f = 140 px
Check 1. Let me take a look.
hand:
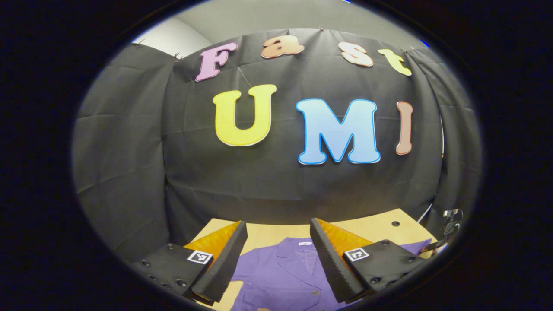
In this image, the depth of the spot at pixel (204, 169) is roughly 30 inches.
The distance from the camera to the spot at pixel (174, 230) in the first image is 32 inches.
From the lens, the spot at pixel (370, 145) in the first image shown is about 22 inches away.
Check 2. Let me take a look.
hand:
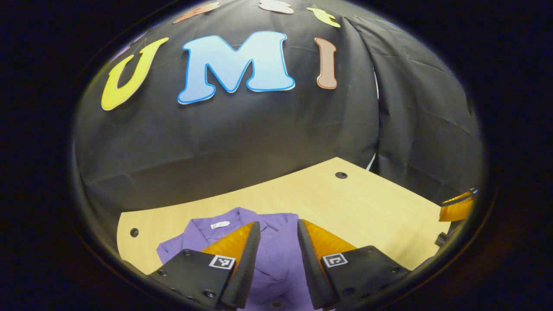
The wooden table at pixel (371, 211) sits 13 inches from the camera.
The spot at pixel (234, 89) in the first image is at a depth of 27 inches.
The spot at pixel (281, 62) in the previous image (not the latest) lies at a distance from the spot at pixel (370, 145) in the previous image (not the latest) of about 28 inches.
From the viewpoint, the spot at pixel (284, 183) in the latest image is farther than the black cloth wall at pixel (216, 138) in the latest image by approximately 5 inches.
